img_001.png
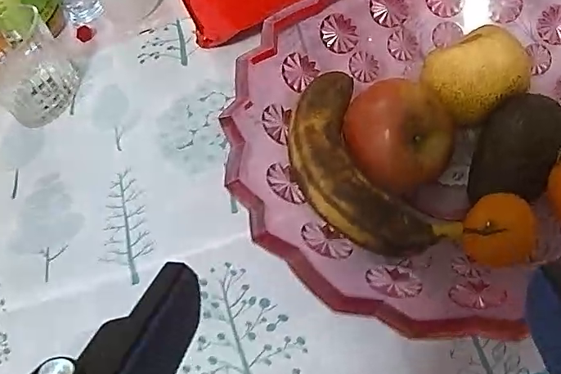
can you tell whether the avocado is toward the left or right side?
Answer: right
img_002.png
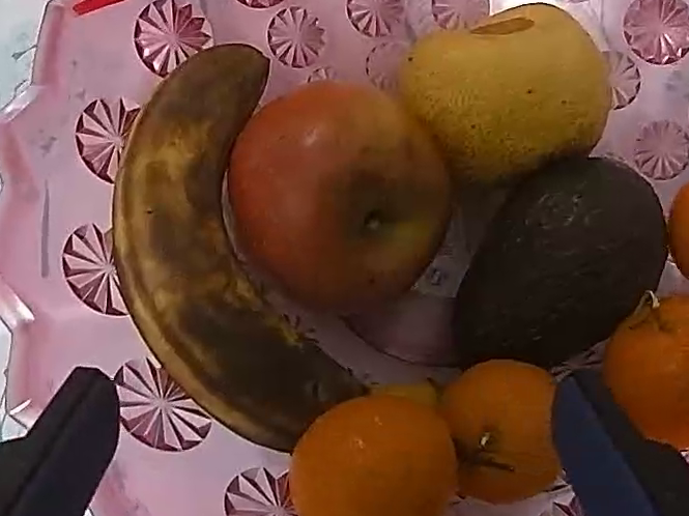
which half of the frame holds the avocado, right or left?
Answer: right
